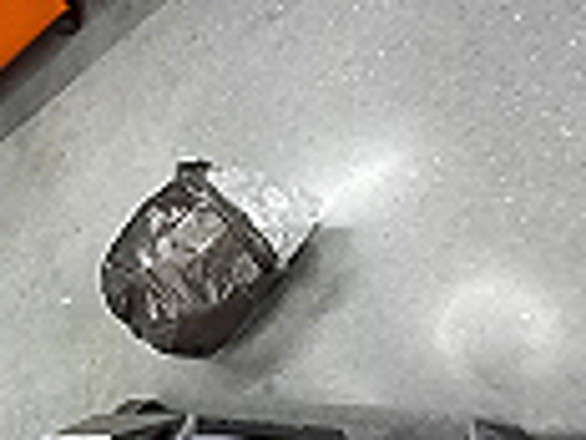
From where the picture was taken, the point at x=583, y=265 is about 66.0 cm away.
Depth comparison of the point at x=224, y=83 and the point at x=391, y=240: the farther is the point at x=224, y=83.
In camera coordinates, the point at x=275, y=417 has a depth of 77.8 cm.
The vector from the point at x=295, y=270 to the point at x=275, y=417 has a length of 25.4 cm.
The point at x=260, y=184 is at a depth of 72.3 cm.
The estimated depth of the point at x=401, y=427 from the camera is 69.8 cm.
